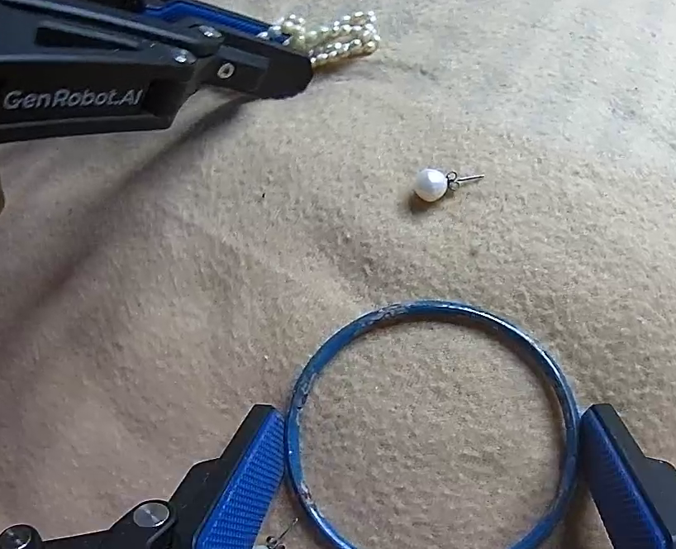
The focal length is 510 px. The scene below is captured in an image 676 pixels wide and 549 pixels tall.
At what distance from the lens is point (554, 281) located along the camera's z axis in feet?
0.399

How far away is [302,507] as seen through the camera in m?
0.115

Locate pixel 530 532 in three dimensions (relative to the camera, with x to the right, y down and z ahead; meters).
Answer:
(0.043, 0.061, 0.102)

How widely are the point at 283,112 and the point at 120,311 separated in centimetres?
8.0

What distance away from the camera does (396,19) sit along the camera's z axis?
0.168 meters

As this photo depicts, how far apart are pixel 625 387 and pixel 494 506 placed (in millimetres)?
44

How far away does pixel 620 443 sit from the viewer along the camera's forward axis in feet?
0.288

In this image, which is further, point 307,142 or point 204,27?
point 307,142

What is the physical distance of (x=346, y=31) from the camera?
0.169 metres

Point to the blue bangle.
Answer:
(431, 446)

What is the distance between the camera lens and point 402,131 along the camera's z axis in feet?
0.485

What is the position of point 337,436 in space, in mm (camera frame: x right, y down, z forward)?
(-1, 39, 120)

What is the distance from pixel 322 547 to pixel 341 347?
0.166 ft

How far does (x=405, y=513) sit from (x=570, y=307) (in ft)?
0.215

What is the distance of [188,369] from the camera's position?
5.27 inches

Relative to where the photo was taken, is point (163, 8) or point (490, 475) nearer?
point (490, 475)

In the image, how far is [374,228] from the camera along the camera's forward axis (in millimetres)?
138

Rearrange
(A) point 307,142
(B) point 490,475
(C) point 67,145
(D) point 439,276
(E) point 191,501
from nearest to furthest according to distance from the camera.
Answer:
(E) point 191,501
(B) point 490,475
(D) point 439,276
(A) point 307,142
(C) point 67,145
